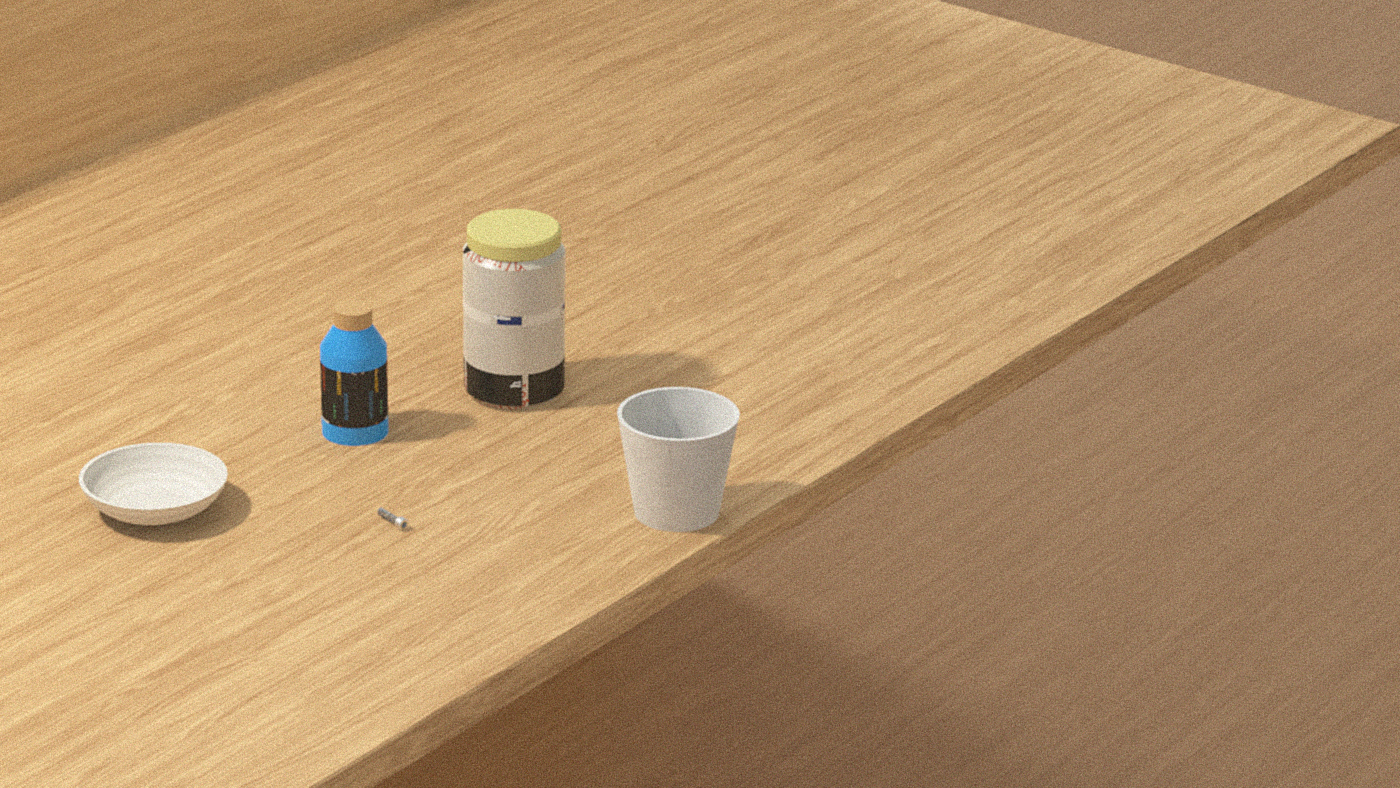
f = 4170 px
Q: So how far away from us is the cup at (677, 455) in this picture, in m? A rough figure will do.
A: 3.0m
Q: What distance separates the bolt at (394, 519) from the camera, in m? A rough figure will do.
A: 3.1m
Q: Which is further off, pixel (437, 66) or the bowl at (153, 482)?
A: pixel (437, 66)
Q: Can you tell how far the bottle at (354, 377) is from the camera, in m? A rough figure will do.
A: 3.2m
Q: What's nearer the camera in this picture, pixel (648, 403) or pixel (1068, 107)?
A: pixel (648, 403)
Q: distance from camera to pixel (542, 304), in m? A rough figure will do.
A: 3.2m
